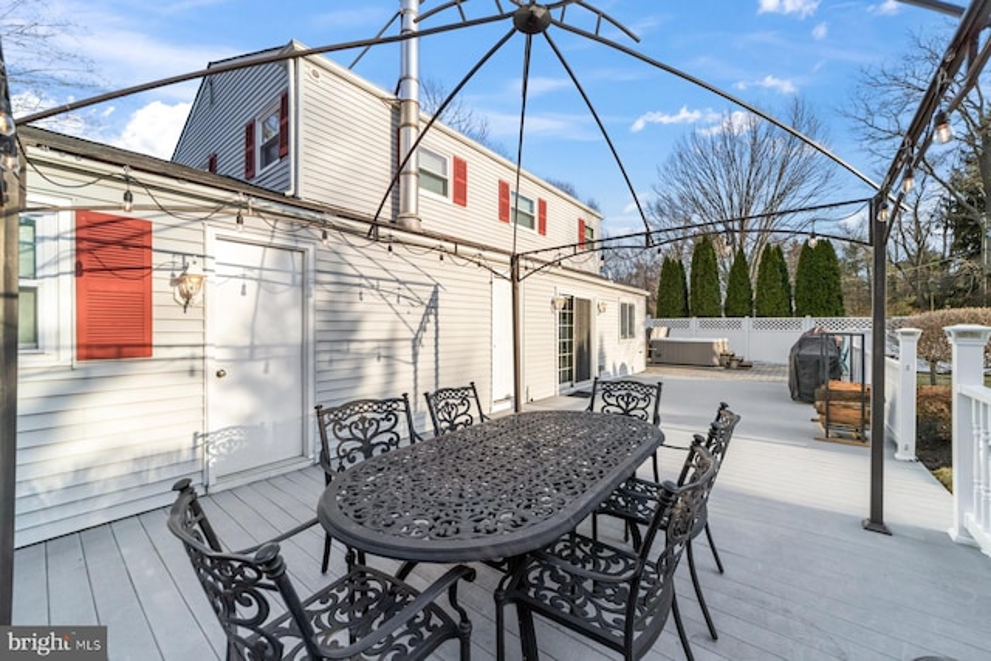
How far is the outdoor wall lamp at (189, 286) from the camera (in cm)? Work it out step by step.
Edge pixels: (203, 273), (176, 302)
Actual size: about 31.8 cm
Size in the image = sqrt((203 - 176)^2 + (302 - 273)^2) = 40 px
Focal length: about 420 px
Distance from the camera = focal length * actual size / size in the image = 420 * 31.8 / 40 = 333.9 cm
